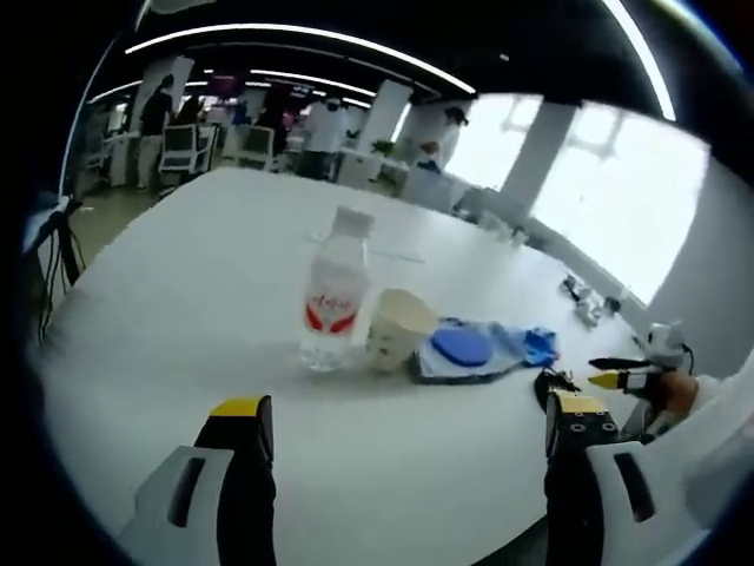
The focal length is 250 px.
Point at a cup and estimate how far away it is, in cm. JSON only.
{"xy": [404, 321], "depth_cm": 25.7}
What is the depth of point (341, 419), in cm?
21.9
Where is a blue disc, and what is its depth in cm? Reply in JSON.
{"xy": [464, 347], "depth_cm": 36.9}
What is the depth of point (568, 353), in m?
0.501
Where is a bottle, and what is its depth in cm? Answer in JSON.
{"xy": [338, 280], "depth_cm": 20.0}
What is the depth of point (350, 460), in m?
0.186
